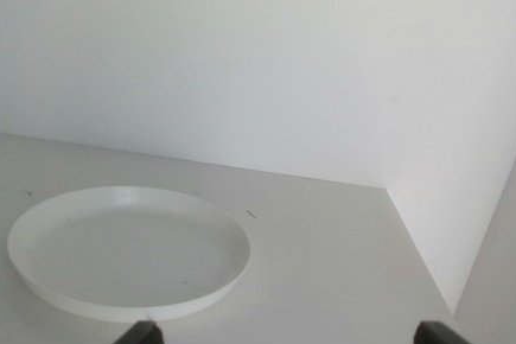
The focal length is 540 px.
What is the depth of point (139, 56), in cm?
58.7
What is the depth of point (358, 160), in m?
0.649
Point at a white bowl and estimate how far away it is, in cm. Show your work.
Position in the image: (129, 254)
Opposite edges: (10, 254), (249, 254)
Size in the image = 249 − 10 = 239 px
Actual size ≈ 18.2 cm
Distance = focal length × actual size / size in the image = 540 × 18.2 / 239 = 41.1 cm
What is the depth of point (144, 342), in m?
0.100
